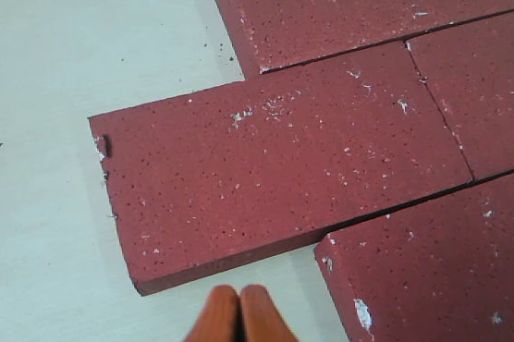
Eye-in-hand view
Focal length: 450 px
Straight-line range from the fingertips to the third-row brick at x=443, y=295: 20.4 cm.
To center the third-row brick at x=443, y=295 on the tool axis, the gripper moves 12.5 cm to the right and 8.0 cm down.
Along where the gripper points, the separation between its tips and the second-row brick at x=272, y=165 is 18.9 cm.
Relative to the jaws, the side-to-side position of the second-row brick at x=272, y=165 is 2.4 cm to the right.
